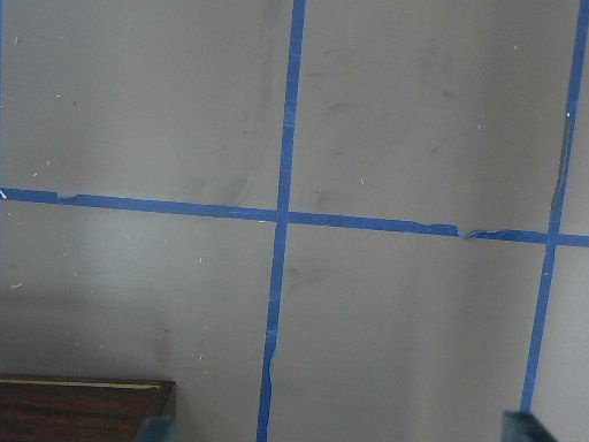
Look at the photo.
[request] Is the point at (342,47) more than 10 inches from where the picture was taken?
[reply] yes
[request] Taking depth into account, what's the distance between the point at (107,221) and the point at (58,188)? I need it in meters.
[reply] 0.048 meters
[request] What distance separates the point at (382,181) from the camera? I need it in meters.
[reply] 0.453 meters
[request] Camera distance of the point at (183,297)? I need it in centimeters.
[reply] 45.9 centimeters
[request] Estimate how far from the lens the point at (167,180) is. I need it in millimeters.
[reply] 447 millimeters
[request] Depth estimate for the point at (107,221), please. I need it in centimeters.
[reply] 45.0 centimeters
